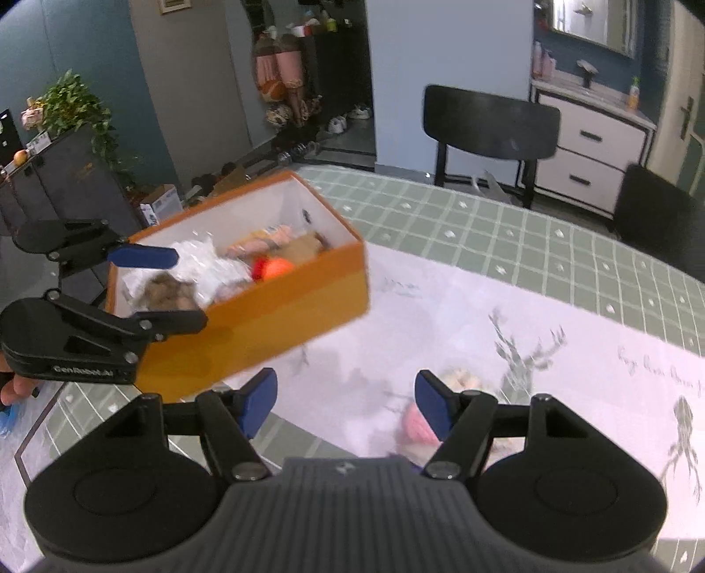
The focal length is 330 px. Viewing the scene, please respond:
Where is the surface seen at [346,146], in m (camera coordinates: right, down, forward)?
(-0.022, -1.244, 2.539)

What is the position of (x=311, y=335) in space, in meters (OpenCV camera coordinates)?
(-0.043, 0.044, 0.383)

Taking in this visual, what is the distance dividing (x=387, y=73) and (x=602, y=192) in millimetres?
1439

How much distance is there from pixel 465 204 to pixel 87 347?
58.1 cm

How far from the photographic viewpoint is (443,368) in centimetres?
35.1

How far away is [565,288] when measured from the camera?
0.407 metres

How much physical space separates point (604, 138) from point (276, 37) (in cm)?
257.7

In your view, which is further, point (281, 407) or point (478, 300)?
point (478, 300)

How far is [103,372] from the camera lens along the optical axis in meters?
0.127

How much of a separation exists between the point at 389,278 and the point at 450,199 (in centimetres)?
23.5

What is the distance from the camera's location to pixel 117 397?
1.135 feet

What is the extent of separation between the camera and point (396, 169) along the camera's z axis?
2.060 metres

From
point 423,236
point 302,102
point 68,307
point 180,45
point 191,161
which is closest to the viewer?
point 68,307

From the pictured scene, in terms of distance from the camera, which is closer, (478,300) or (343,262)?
(343,262)

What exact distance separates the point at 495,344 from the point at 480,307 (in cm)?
5.9

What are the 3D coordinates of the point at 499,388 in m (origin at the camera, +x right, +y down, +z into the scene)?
(0.165, 0.100, 0.325)

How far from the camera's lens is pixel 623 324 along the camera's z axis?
35.0 cm

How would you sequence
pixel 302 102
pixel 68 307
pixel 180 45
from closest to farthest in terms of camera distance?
pixel 68 307 < pixel 180 45 < pixel 302 102

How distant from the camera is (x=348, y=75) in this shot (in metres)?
2.691

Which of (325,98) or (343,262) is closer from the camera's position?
(343,262)

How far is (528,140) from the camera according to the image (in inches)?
29.29

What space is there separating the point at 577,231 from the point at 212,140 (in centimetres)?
240.8

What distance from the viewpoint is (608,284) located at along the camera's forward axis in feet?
1.312
